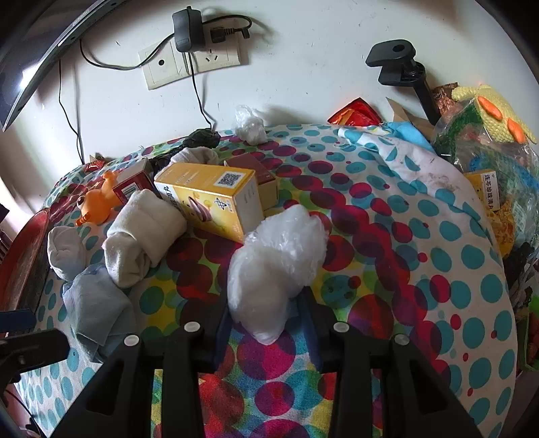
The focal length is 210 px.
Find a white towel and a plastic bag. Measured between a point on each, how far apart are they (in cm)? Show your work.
White towel: pixel (141, 235), depth ≈ 13.3 cm
Plastic bag: pixel (279, 259), depth ≈ 10.2 cm
Gap in the image plane ≈ 9.9 cm
Depth gap = 13.3 − 10.2 = 3.1 cm
Distance = √(gap in the image plane² + depth gap²) = √(9.9² + 3.1²) = 10.4 cm
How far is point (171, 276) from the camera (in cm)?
15.0
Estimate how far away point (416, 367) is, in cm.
4.7
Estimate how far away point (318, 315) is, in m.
0.087
